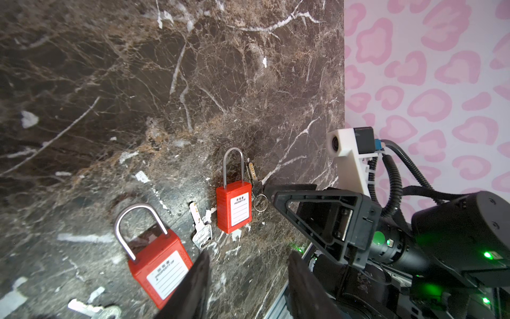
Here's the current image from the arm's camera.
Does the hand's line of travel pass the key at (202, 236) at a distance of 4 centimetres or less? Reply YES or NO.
NO
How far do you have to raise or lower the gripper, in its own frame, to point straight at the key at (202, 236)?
6.8 centimetres down
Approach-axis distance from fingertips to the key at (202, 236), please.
7.7 centimetres
